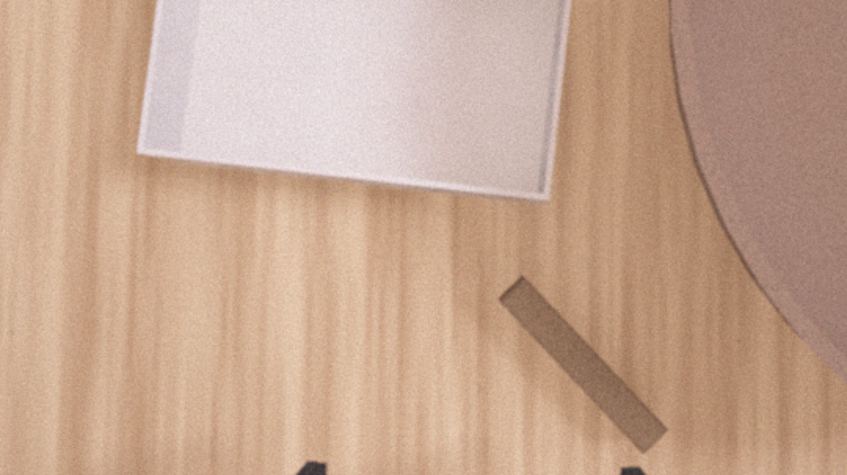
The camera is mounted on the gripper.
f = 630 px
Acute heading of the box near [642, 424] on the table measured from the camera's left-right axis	47 deg
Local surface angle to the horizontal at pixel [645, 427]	0 deg
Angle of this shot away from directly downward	5 deg
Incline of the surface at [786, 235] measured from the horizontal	49 deg
